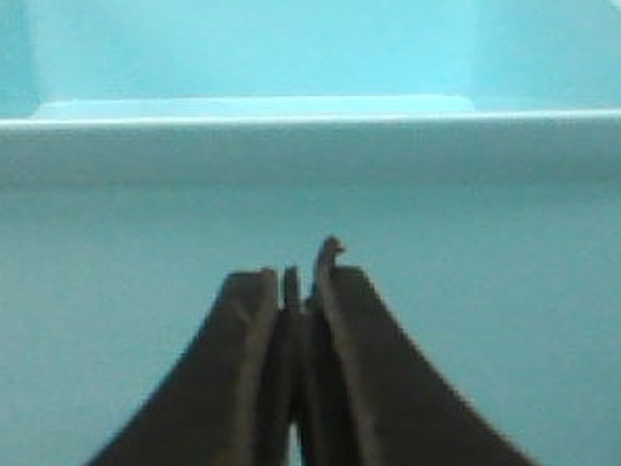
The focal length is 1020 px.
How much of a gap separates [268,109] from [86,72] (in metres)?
0.095

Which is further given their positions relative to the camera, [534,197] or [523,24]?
[523,24]

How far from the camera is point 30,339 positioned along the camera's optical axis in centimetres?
22.3

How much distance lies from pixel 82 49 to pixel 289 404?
417 mm

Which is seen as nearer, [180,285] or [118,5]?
[180,285]

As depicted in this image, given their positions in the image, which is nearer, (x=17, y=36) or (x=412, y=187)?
(x=412, y=187)

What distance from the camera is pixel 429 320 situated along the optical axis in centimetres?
22.0

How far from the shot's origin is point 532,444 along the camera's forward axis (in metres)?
0.238

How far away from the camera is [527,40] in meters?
0.384

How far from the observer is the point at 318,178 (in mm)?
203

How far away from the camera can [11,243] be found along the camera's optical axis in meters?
0.211

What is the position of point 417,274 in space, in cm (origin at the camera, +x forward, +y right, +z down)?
(21.4, 2.2, 0.8)

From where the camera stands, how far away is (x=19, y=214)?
0.208 m

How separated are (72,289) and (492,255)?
8.7cm

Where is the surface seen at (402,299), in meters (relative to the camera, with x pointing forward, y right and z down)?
(0.218, 0.019, 0.014)

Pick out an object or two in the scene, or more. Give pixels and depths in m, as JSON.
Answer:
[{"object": "box", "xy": [168, 312], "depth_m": 0.220}]

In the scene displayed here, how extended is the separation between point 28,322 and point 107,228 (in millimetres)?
30

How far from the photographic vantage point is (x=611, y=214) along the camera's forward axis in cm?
20.7
